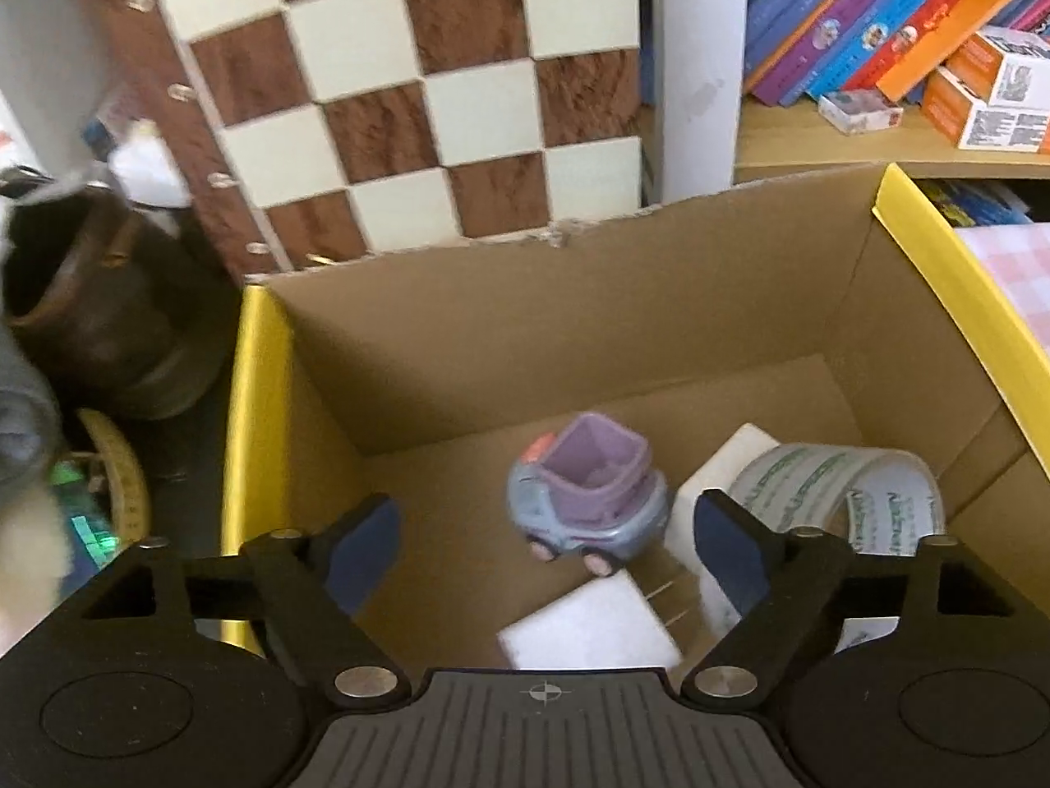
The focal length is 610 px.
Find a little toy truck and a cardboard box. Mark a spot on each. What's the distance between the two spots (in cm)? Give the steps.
Little toy truck: at (586, 489), depth ≈ 20.9 cm
Cardboard box: at (974, 126), depth ≈ 31.9 cm
Difference in the image plane ≈ 34.0 cm
Depth difference = 31.9 − 20.9 = 11.0 cm
Total distance = √(difference in the image plane² + depth difference²) = √(34.0² + 11.0²) = 35.7 cm
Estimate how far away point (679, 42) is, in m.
0.247
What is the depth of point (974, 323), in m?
0.170
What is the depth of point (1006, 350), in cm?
15.6
